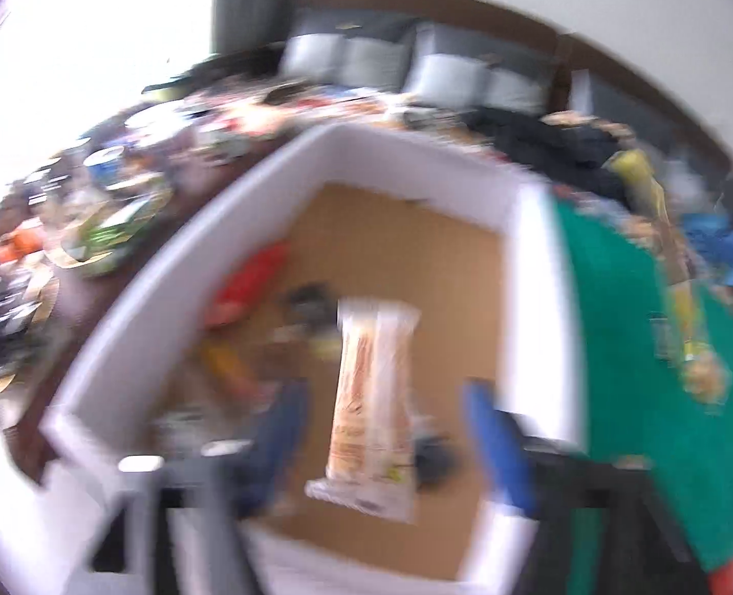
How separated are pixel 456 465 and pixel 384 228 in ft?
0.985

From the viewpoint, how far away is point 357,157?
1.447 ft

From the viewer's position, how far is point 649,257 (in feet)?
1.657

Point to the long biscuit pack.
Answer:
[373,401]

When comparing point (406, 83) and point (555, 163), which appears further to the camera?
point (406, 83)

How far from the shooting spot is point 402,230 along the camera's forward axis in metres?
0.415

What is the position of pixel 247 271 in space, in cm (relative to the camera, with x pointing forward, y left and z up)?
(30.5, 12.1, 2.6)

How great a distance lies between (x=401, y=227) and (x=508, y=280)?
15.8 cm

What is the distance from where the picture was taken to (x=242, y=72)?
111.0 centimetres

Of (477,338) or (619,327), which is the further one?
(619,327)

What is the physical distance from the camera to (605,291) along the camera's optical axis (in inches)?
15.70

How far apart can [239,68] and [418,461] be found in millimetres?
1592

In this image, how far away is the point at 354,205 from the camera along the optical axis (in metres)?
0.438

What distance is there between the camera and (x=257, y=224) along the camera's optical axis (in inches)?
12.30

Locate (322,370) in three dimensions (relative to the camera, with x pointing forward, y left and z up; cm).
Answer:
(27.4, 3.9, -6.5)

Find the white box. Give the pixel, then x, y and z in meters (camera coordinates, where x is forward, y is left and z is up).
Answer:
(534, 278), at (0.305, -0.179, 0.021)

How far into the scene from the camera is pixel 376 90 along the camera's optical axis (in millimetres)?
1100

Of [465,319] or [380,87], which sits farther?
[380,87]

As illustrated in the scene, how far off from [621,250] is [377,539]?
2.180 ft
